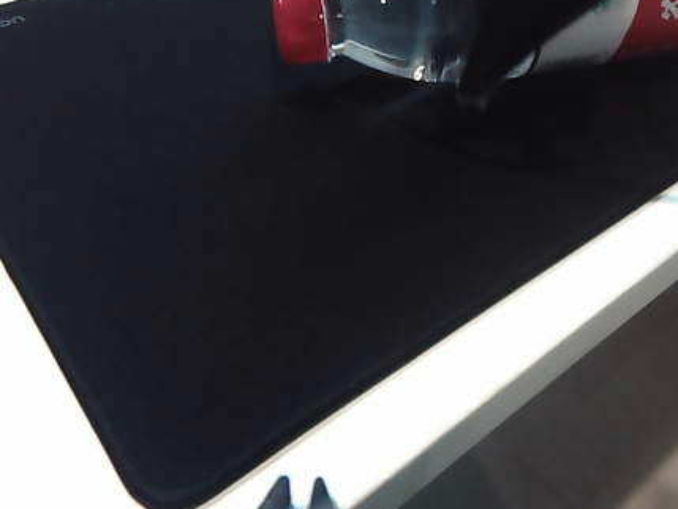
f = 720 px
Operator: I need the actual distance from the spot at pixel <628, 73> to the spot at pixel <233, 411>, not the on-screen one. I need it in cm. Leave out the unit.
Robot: 22.3
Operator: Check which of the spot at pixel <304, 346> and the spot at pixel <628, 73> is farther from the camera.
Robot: spot at pixel <628, 73>
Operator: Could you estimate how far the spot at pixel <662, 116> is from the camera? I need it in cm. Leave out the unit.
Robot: 28.6
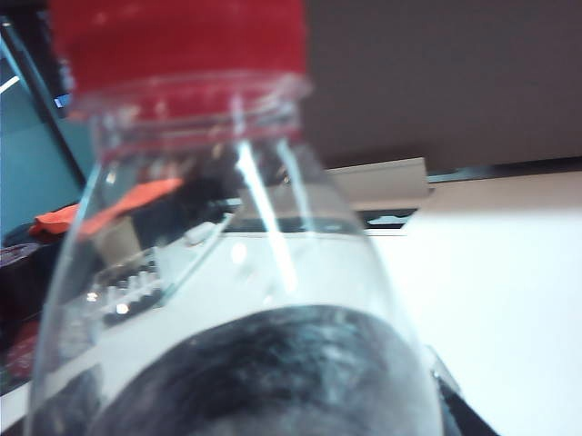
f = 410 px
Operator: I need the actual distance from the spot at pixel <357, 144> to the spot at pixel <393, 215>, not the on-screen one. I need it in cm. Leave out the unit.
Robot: 12.6
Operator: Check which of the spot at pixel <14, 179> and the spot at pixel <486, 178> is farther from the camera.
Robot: spot at pixel <14, 179>
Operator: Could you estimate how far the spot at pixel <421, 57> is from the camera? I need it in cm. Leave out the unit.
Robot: 49.6
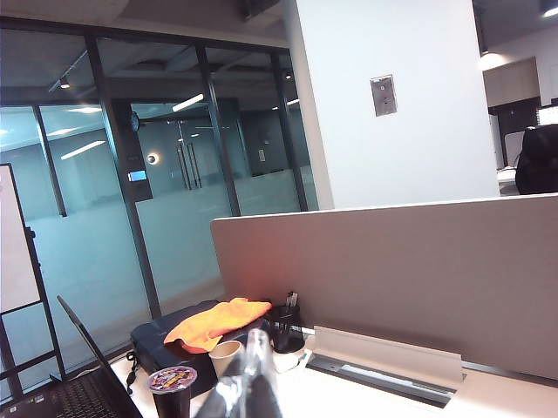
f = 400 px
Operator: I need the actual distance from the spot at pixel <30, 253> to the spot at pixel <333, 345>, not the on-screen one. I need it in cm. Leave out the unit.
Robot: 216.9
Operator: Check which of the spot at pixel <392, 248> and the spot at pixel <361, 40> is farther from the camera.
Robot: spot at pixel <361, 40>
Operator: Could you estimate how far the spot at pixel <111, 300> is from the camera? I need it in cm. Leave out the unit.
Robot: 326.7
